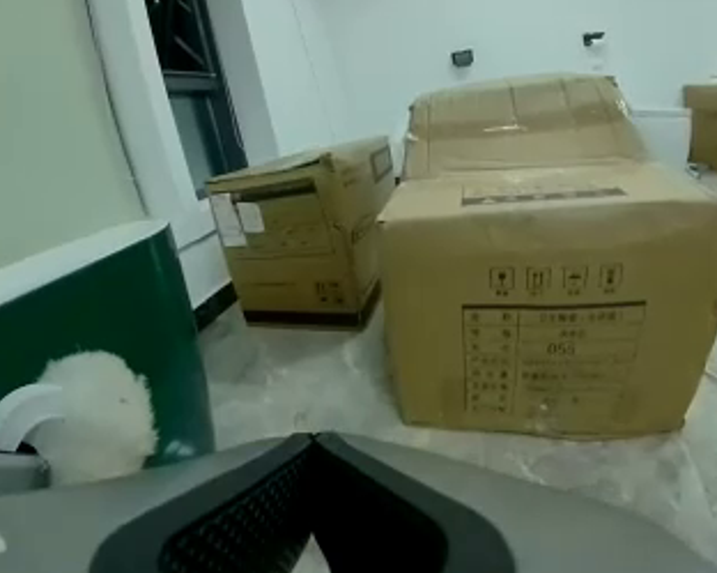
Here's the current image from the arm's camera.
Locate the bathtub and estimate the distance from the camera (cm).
No bathtub in view, so I can't say.
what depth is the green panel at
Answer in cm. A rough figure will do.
About 28 cm.
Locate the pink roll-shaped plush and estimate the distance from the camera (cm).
I can't tell, because I don't see any pink roll-shaped plush.
